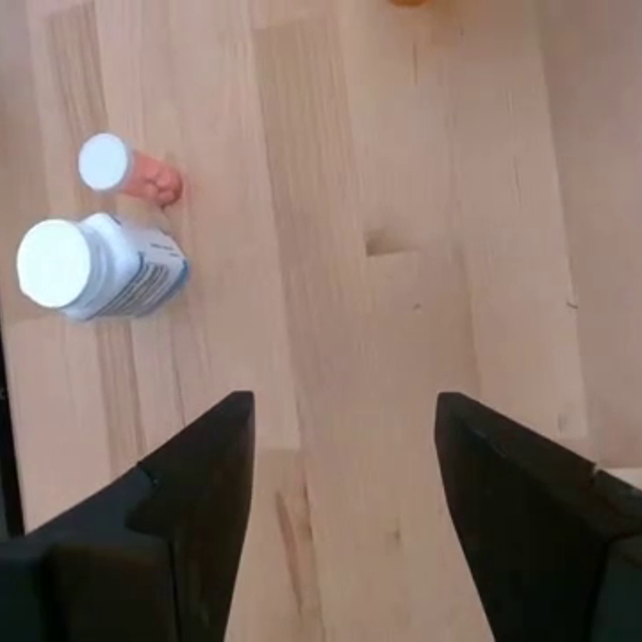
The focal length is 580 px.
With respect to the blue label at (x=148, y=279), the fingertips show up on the right side of the frame.
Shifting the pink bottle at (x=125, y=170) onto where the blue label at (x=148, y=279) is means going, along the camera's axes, 0.6 cm to the right, 4.9 cm down and 2.0 cm forward.
